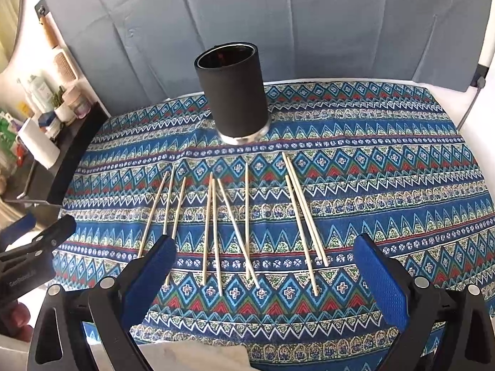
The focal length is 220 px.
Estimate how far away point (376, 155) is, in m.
0.366
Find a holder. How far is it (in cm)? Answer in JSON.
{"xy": [235, 94], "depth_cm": 33.7}
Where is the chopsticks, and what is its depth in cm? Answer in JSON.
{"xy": [246, 222], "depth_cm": 32.4}
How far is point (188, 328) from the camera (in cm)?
24.1
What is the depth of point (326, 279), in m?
0.264
